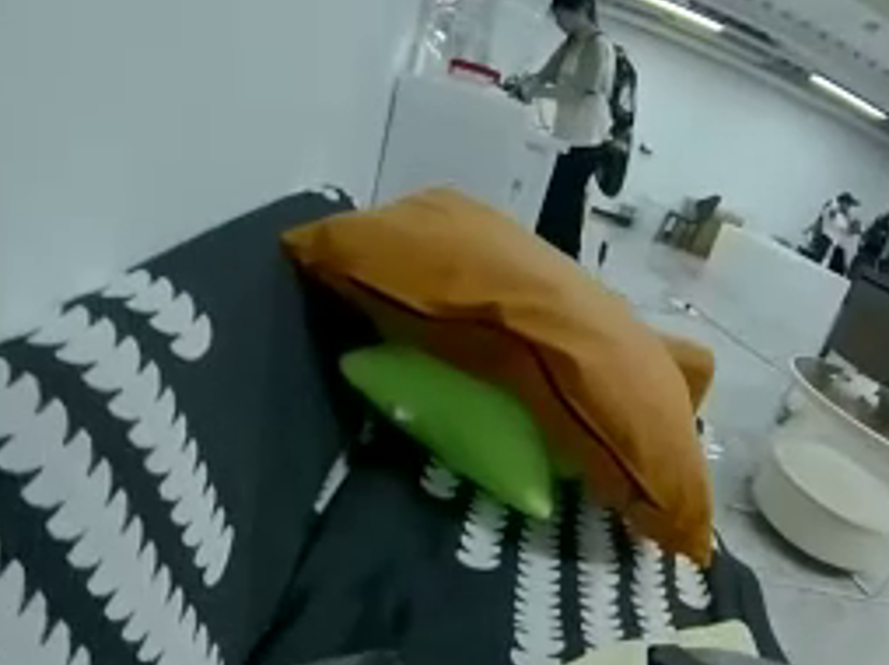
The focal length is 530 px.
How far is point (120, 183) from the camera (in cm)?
27.3
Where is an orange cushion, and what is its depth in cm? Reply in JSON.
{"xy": [453, 281], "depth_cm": 48.2}
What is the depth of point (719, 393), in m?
2.493
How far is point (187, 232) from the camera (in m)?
0.374
